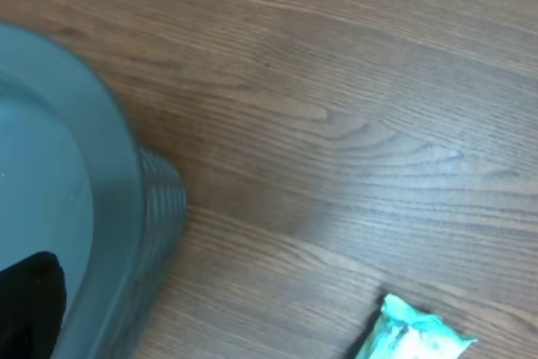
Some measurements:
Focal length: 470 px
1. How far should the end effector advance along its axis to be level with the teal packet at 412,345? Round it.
19 centimetres
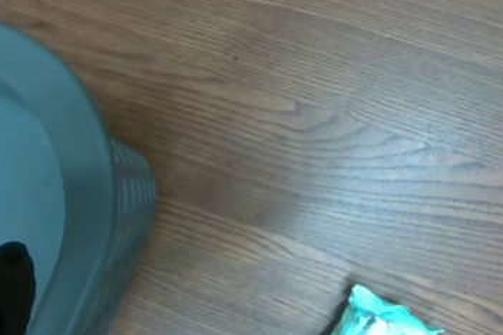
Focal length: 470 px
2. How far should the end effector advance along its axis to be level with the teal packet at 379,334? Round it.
19 centimetres
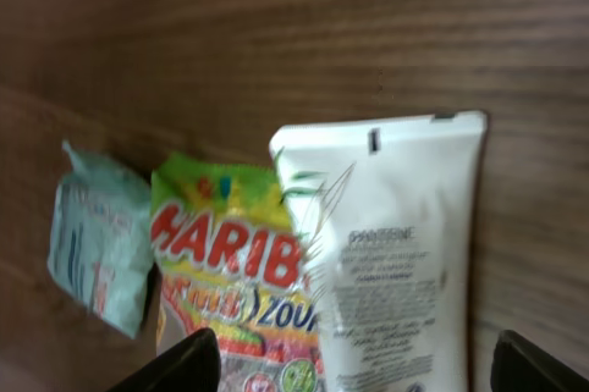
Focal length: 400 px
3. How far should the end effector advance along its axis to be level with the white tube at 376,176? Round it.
6 centimetres
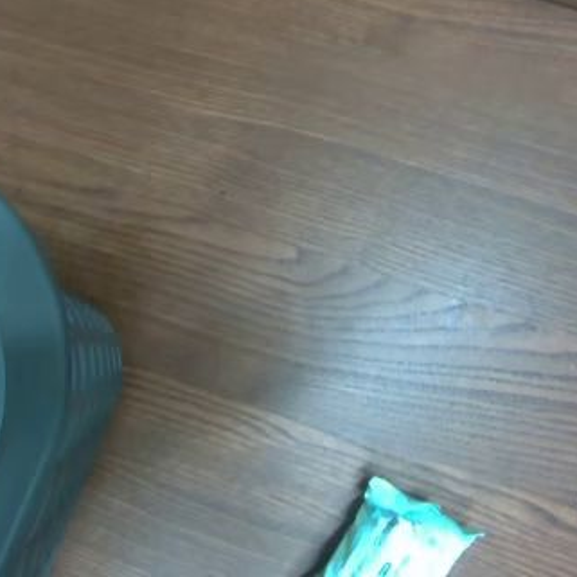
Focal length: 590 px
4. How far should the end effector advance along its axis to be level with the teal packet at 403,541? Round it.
19 centimetres
